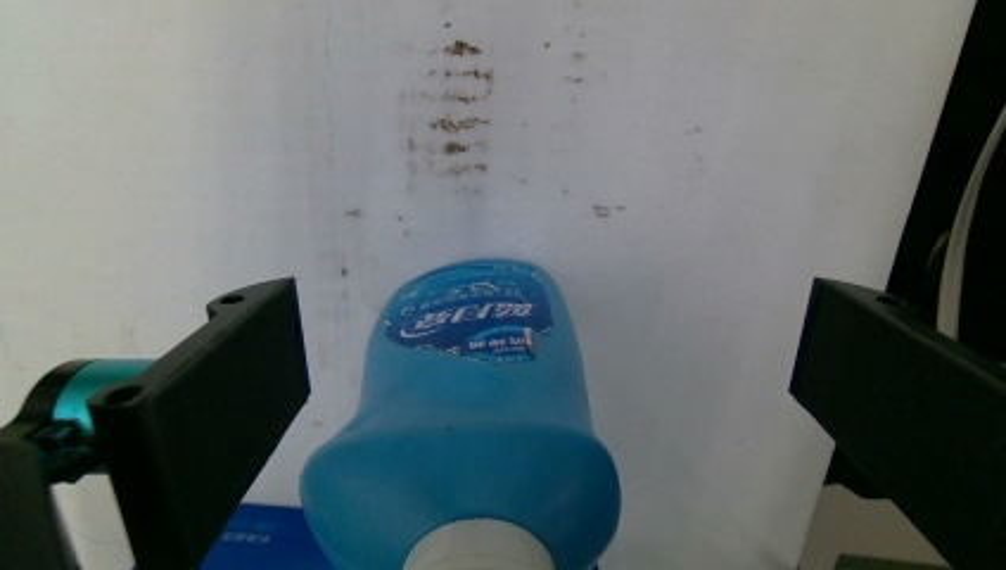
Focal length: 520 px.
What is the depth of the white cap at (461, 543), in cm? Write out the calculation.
Actual size ≈ 2.5 cm
Endpoints: (418, 543), (539, 543)
Apparent size = 539 − 418 = 121 px
Depth = focal length × actual size / apparent size = 520 × 2.5 / 121 = 10.7 cm
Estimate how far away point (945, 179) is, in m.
0.264
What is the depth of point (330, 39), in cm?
23.7
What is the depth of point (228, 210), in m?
0.259
